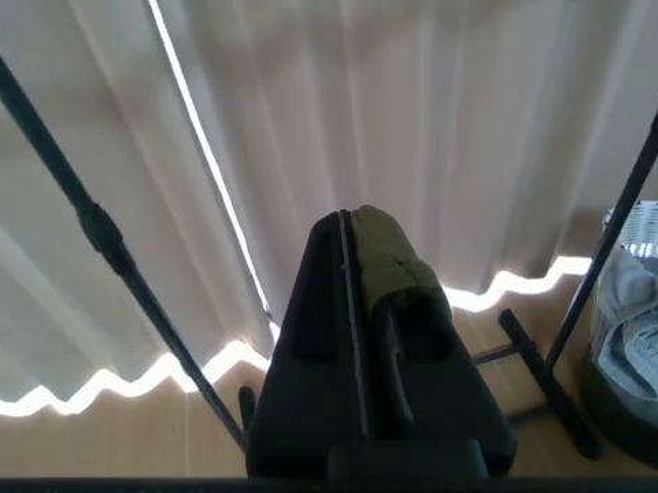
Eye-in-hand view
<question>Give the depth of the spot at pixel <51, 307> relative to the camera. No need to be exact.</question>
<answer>95 cm</answer>
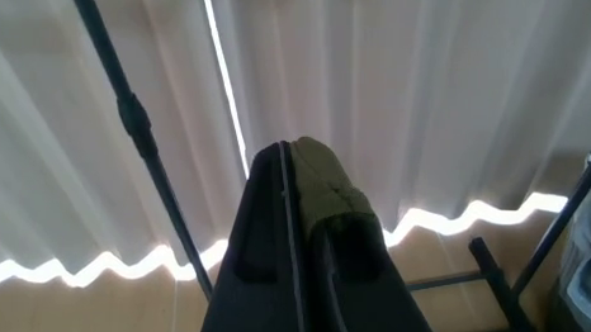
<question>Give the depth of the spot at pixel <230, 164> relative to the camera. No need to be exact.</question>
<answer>95 cm</answer>
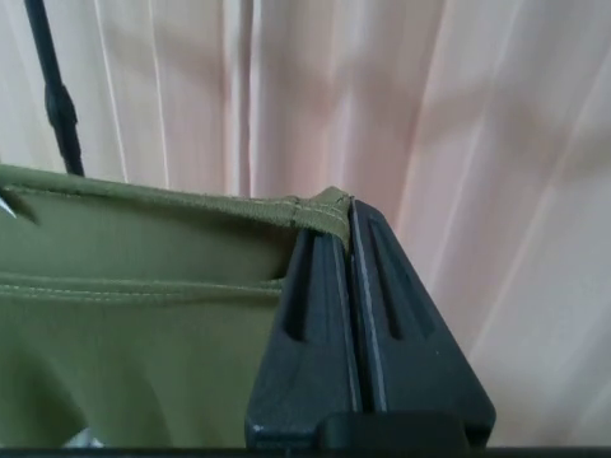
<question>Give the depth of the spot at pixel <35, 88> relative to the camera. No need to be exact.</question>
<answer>92 cm</answer>
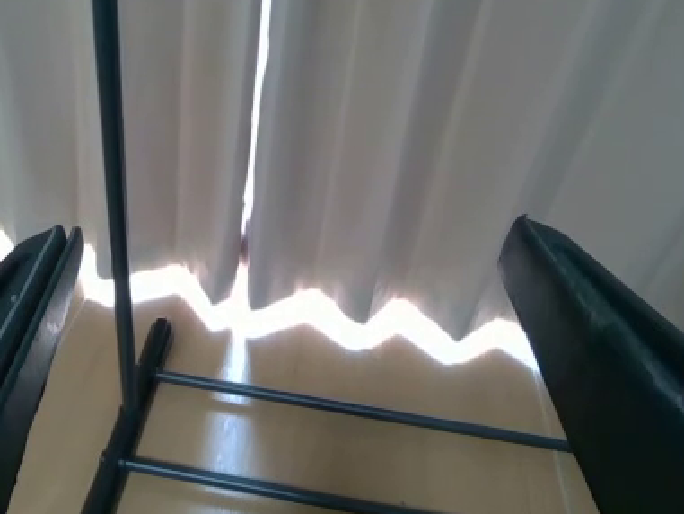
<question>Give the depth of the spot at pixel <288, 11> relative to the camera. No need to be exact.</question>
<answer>73 cm</answer>
